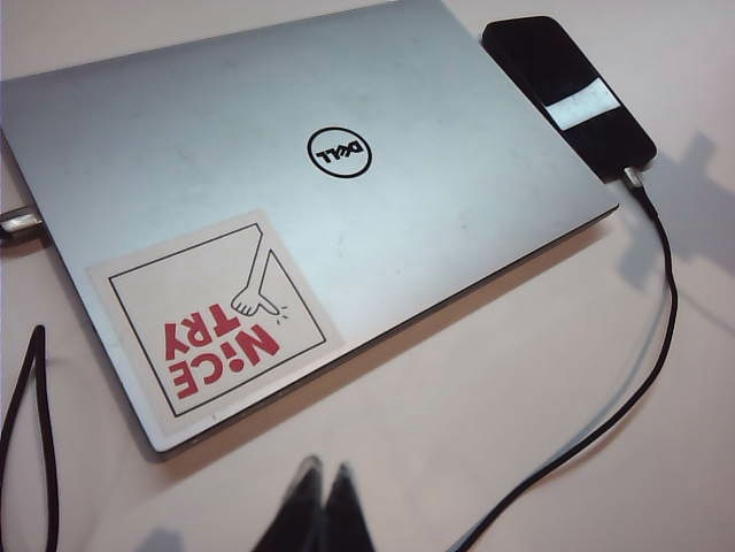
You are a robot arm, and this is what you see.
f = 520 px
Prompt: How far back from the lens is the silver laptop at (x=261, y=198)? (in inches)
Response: 11.5 in

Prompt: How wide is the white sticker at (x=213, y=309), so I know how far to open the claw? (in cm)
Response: 8.9 cm

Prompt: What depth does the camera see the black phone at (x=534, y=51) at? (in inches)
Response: 17.2 in

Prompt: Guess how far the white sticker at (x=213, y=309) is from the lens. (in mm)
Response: 254 mm

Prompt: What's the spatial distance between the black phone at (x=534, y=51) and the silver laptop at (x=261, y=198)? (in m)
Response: 0.284 m

